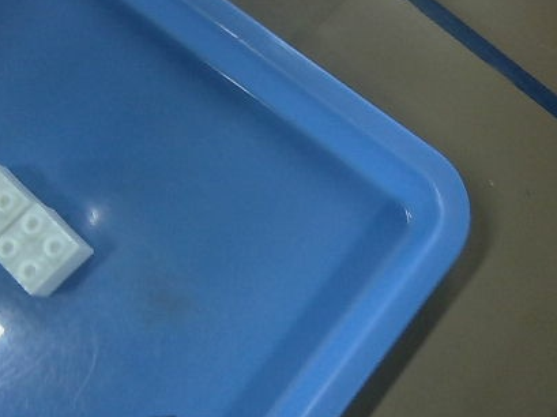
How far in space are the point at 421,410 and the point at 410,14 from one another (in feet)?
0.672

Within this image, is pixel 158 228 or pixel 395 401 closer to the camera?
pixel 395 401

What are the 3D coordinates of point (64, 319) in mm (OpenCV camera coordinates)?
(-106, 55, 324)

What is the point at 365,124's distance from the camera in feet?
0.963

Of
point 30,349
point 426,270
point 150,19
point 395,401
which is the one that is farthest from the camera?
point 150,19

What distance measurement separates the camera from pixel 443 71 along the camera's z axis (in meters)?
0.329

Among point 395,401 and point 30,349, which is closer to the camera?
point 395,401

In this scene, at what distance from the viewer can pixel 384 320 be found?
27.9 centimetres

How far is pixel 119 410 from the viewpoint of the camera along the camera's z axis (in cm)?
31.3

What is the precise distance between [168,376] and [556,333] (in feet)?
0.623

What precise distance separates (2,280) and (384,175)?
0.656 feet

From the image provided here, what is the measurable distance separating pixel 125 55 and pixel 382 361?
208mm

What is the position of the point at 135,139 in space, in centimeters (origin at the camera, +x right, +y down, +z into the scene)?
(-7.4, -3.6, 33.7)

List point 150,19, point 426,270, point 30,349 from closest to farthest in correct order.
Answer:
point 426,270 → point 30,349 → point 150,19

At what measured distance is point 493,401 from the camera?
29.7cm

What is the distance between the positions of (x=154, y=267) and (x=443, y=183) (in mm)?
149

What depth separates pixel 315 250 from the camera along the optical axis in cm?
31.9

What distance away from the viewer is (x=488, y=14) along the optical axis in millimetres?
331

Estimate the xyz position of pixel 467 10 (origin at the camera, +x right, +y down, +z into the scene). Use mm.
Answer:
(101, -106, 333)

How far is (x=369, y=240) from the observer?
0.316 metres

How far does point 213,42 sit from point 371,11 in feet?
0.288

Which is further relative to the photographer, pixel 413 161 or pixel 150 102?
pixel 150 102

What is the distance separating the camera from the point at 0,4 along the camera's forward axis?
0.357 meters
